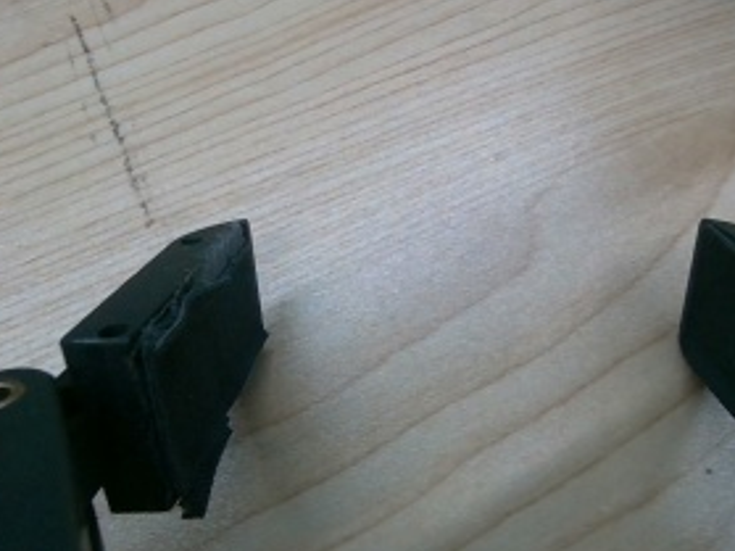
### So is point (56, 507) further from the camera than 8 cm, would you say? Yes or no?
No

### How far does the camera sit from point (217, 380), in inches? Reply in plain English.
The z-distance from the camera to point (217, 380) is 3.2 in.

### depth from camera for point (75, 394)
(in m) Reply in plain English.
From the lens, point (75, 394) is about 0.068 m away.

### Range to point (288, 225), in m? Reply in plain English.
The camera is separated from point (288, 225) by 0.120 m.

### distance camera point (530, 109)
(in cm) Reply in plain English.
From where the picture was taken, point (530, 109) is about 12.6 cm away.

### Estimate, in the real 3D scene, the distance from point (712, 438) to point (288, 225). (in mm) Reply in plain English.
Measured point to point, point (712, 438) and point (288, 225) are 89 mm apart.

